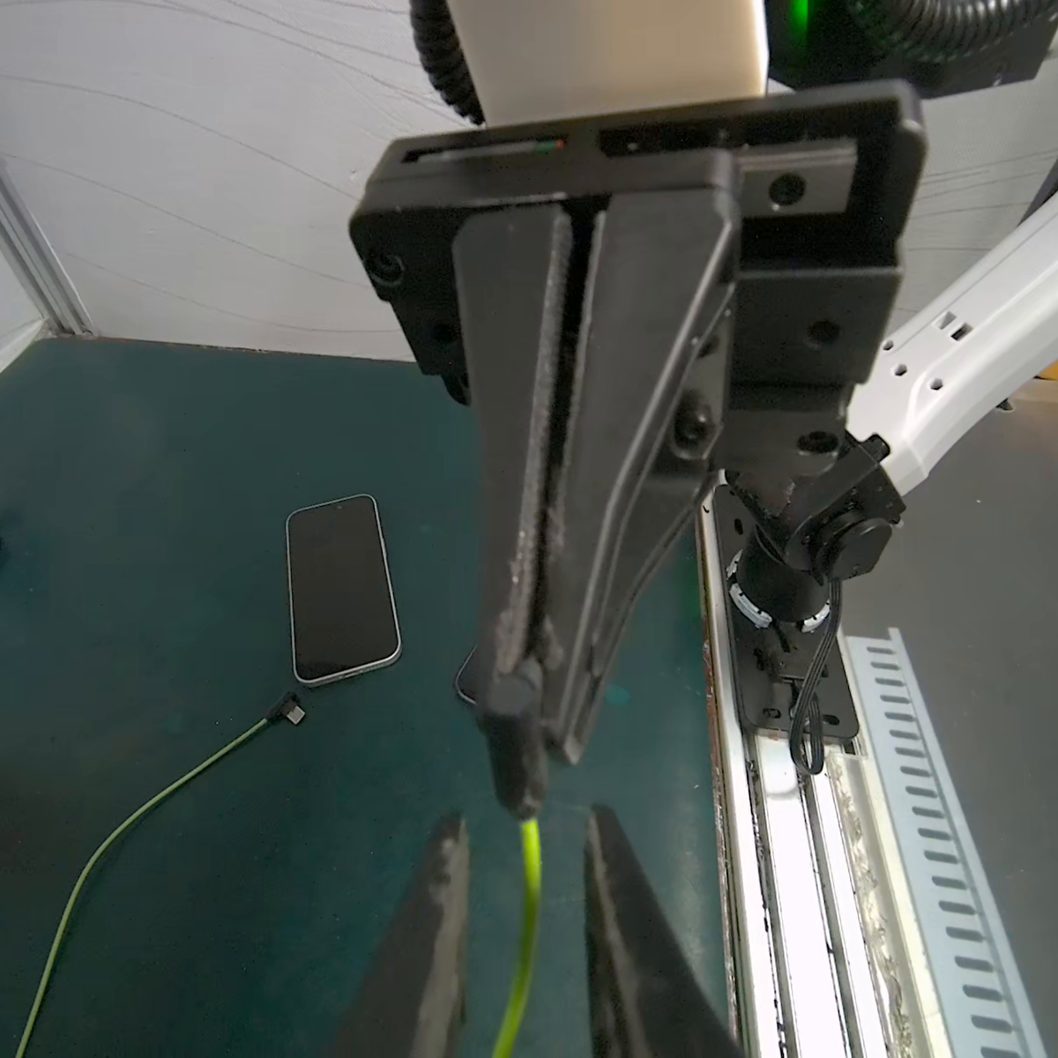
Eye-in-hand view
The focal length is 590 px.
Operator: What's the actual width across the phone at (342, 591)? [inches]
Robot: ~2.9 in
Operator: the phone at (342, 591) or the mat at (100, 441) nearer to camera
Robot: the phone
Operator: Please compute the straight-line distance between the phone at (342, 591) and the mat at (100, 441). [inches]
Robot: ~12.0 in
